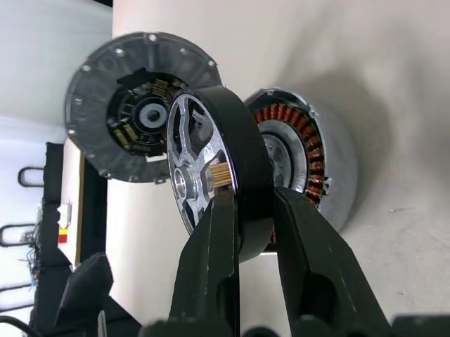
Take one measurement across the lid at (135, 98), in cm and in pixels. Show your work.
Actual size ≈ 7.9 cm
Edge pixels: (96, 169), (172, 35)
Size in pixels = √((172 − 96)² + (169 − 35)²) = 154 px
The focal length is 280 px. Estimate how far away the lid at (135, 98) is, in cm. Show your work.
Depth = focal length × actual size ÷ size in pixels = 280 × 7.9 ÷ 154 = 14.4 cm
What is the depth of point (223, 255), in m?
0.066
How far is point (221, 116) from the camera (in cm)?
9.7
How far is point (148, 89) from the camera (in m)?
0.140
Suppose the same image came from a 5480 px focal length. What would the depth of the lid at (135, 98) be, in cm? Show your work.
Depth = focal length × actual size ÷ size in pixels = 5480 × 7.9 ÷ 154 = 281.1 cm
